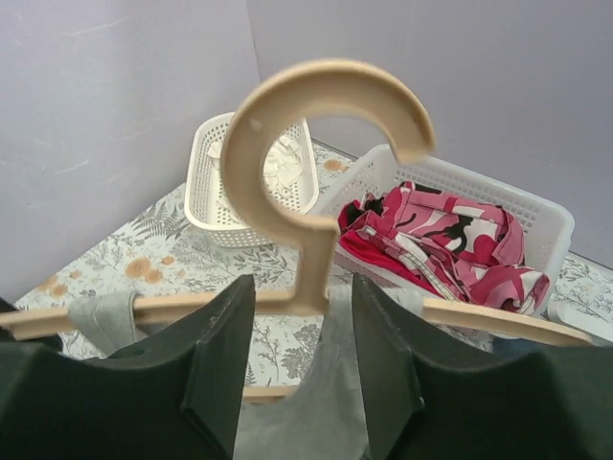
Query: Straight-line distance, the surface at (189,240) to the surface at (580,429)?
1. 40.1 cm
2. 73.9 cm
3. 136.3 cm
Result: 2
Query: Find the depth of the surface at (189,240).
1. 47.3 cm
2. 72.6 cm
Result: 2
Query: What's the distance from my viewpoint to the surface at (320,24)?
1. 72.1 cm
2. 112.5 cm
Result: 1
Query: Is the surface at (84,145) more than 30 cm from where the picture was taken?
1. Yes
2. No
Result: 1
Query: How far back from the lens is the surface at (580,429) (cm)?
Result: 3.1 cm.
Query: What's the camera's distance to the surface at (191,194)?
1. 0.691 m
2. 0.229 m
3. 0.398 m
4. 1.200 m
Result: 1
